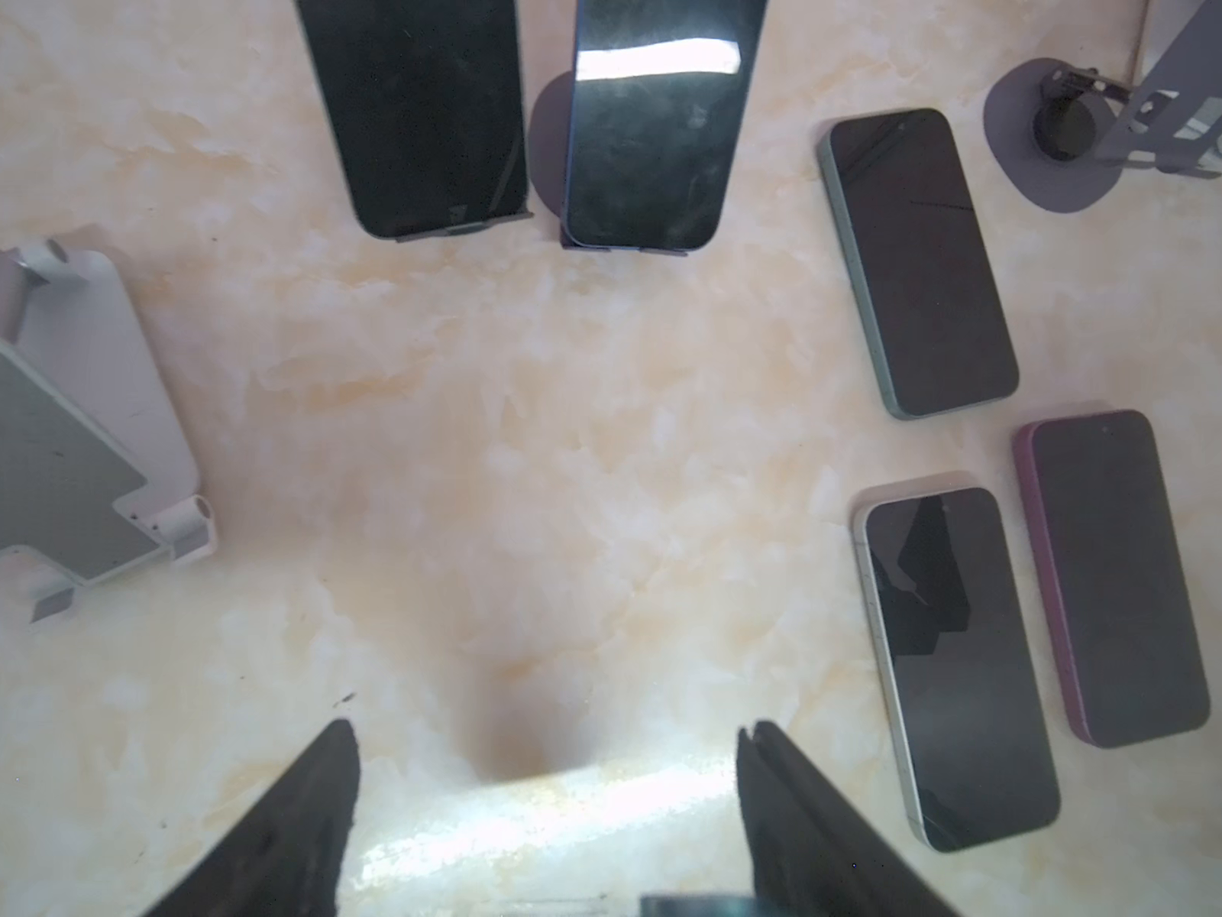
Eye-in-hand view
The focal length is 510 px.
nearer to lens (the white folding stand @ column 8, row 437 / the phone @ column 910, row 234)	the white folding stand
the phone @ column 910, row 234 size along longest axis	0.146 meters
